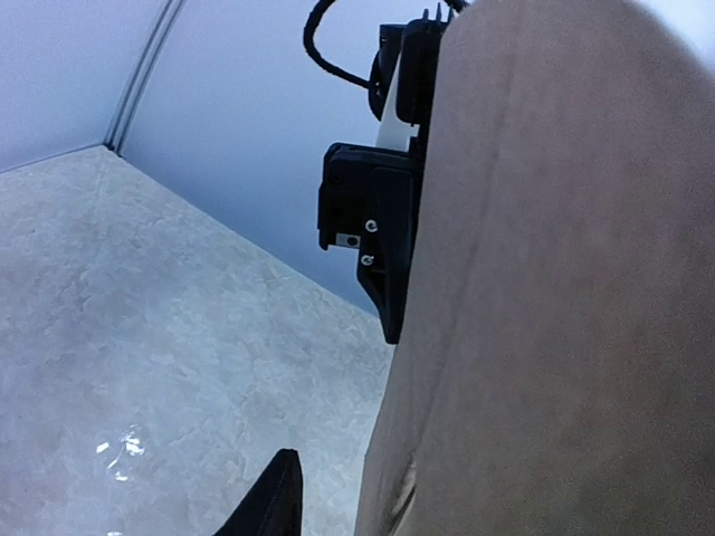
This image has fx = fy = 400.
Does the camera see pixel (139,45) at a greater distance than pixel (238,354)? Yes.
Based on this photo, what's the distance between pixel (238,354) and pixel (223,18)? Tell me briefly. I'd say 55.5cm.
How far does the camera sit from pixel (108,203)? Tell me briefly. Estimated at 48.8cm.
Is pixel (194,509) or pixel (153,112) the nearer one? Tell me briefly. Pixel (194,509) is the nearer one.
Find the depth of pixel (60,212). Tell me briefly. 41.0cm from the camera.
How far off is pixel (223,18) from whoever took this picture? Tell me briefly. I'd estimate 56.0cm.
